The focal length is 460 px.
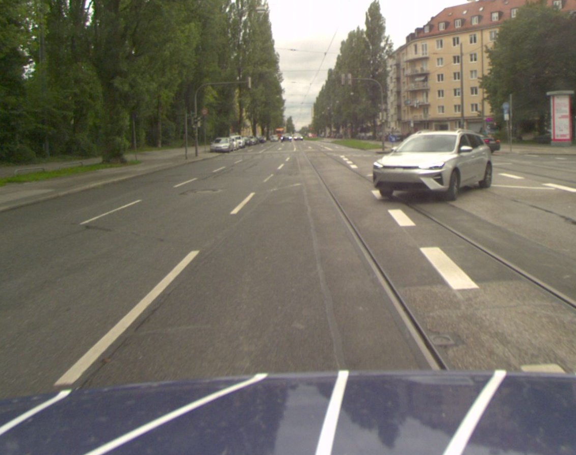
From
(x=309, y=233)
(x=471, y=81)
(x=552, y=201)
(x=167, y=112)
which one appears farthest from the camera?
(x=471, y=81)

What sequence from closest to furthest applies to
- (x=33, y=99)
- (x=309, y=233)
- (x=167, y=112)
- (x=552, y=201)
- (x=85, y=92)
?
(x=309, y=233) < (x=552, y=201) < (x=33, y=99) < (x=85, y=92) < (x=167, y=112)

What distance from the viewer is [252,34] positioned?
2253 inches

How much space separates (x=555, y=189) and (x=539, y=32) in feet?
112

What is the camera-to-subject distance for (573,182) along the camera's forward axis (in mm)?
12102

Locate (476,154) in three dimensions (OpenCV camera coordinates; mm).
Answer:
(4726, -1779, 10934)

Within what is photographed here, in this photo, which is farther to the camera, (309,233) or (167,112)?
(167,112)

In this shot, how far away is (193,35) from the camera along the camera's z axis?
4328 centimetres

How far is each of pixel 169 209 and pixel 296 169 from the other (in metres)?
9.70

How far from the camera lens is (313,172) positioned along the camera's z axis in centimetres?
1874

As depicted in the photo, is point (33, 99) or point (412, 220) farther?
point (33, 99)

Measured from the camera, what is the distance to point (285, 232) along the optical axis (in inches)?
313

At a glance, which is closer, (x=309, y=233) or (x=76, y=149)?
(x=309, y=233)

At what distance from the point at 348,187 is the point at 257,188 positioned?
2741 mm

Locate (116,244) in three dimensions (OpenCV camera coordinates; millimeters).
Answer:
(-2659, 204, 7993)

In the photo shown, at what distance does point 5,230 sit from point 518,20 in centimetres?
4240

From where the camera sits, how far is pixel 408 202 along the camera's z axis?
10270mm

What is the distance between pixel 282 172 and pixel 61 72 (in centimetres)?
2061

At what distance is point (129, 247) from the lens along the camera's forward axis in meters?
7.66

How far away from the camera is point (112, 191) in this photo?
16.5m

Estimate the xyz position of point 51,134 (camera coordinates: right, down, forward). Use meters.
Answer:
(-14.22, -5.85, 29.84)

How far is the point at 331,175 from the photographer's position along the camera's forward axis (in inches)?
681

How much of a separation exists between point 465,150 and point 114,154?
20.1 meters
